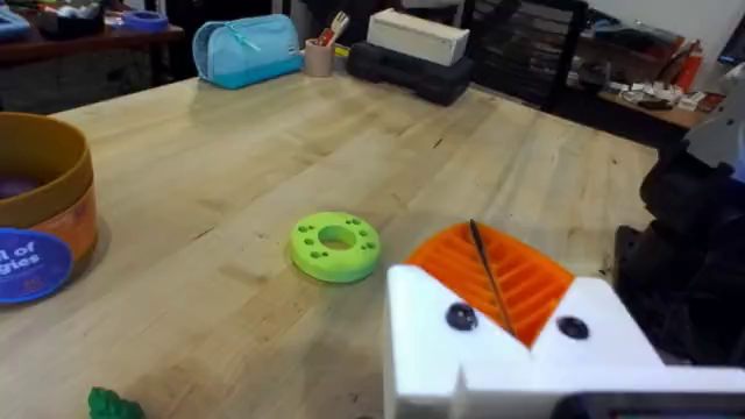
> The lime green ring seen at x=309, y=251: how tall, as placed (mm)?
21 mm.
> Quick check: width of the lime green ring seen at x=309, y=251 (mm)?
87 mm.
